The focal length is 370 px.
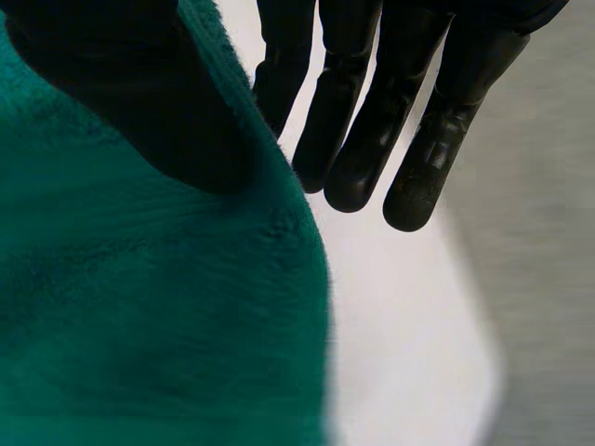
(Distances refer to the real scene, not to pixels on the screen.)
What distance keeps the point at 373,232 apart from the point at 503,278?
0.828 feet

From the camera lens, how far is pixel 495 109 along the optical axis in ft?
1.763

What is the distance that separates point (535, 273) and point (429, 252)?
157mm

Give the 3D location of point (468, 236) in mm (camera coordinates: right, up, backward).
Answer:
(288, -27, -604)

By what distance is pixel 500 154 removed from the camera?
547 millimetres

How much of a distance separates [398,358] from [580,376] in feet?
1.015

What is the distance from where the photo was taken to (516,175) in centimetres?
54.0

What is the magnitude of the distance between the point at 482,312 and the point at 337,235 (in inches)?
13.41

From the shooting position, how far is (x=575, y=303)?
532 mm

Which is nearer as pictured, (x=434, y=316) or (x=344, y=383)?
(x=344, y=383)

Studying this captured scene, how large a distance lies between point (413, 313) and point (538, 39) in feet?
1.346

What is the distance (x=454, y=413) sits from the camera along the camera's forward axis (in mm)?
541

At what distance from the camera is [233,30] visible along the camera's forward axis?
42.6cm

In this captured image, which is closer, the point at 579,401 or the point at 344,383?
the point at 344,383

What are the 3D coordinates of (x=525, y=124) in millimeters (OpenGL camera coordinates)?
(330, 137, -518)

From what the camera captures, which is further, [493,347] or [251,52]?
[493,347]

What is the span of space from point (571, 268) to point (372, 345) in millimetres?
323

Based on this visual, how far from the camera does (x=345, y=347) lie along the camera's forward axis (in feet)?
1.404

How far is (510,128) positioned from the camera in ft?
1.740

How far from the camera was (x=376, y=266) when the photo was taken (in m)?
0.493

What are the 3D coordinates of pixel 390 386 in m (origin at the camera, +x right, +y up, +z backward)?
(0.123, -0.213, -0.464)
